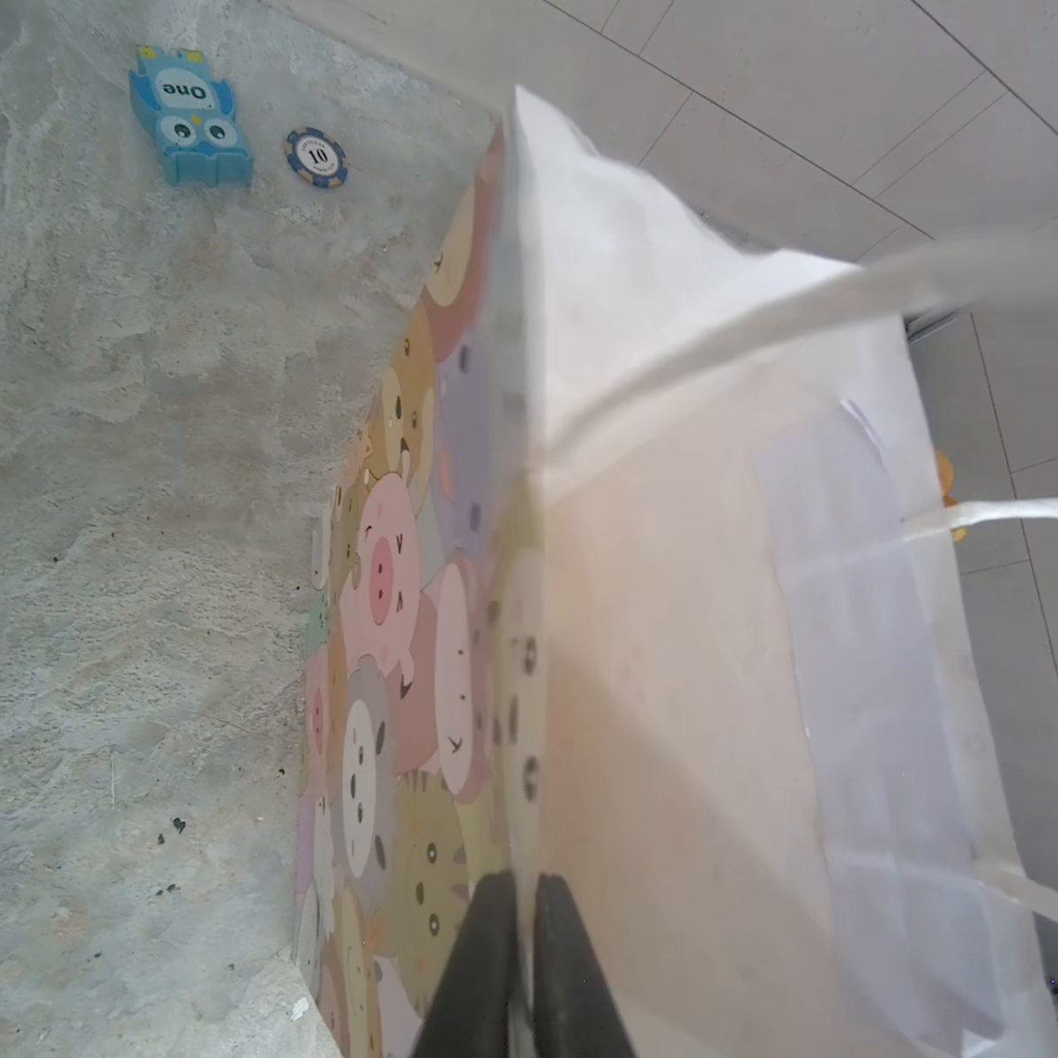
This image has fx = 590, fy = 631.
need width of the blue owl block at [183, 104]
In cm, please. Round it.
My estimate is 5 centimeters.

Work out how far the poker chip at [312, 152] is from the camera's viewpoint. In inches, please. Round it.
15 inches.

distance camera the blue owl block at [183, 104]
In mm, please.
The blue owl block at [183, 104] sits about 339 millimeters away.

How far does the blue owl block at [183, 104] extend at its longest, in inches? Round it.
Around 3 inches long.

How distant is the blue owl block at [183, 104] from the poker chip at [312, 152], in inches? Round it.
It comes to 3 inches.

